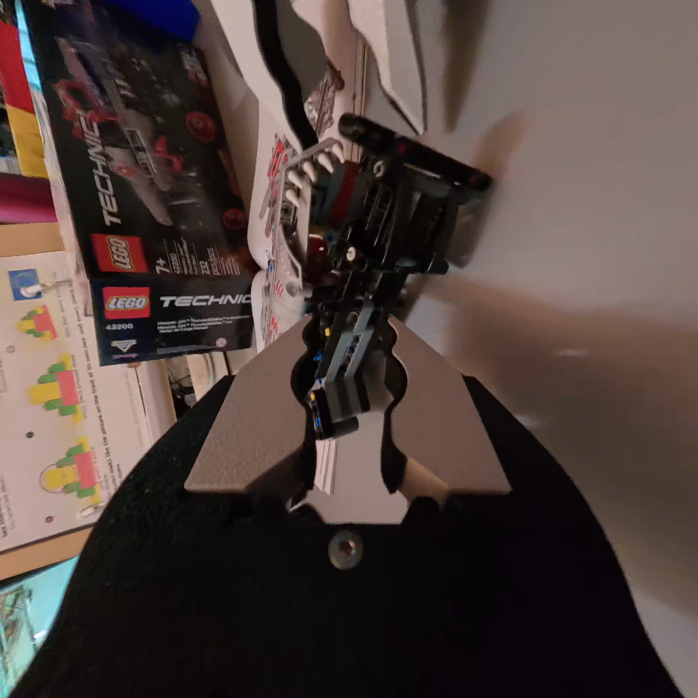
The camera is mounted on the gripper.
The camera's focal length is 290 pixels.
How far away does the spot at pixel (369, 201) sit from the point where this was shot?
124 millimetres
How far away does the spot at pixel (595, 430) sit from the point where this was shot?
130 millimetres
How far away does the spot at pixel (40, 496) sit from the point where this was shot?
292 millimetres
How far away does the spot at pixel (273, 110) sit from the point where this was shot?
163 millimetres
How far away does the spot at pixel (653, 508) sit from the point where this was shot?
120 millimetres
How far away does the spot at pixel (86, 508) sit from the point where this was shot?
300 millimetres
